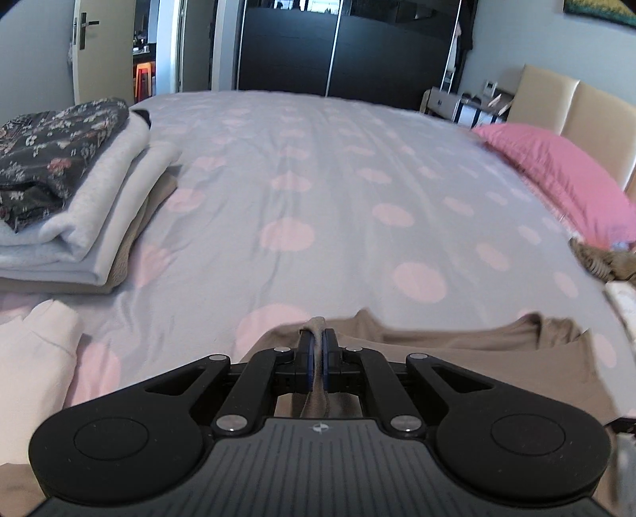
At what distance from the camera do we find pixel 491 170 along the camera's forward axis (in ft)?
2.698

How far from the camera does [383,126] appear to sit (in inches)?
37.01

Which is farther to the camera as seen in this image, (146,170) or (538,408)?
(146,170)

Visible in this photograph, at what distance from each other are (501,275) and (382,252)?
19.8 centimetres

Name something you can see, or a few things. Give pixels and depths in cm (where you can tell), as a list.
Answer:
- tan garment (477,358): 25.3 cm
- cream garment (36,358)
- dotted bedspread (318,179): 51.3 cm

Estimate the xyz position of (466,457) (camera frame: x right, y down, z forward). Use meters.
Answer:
(0.029, 0.039, 0.045)

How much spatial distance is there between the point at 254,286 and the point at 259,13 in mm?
2301

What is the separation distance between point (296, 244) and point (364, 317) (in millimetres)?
139

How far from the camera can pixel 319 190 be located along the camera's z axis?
0.482 meters

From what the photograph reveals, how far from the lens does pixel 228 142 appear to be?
2.016ft

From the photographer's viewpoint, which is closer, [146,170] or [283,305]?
[283,305]

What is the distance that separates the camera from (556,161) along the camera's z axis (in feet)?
2.340

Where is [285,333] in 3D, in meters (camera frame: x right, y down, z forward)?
(-0.028, 0.056, 0.239)

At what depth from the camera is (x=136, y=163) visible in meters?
0.328

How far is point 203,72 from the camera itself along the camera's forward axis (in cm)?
316.9

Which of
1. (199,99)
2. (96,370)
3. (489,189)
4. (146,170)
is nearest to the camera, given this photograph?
(96,370)

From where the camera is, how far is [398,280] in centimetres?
34.4

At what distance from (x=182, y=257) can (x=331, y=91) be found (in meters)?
2.177
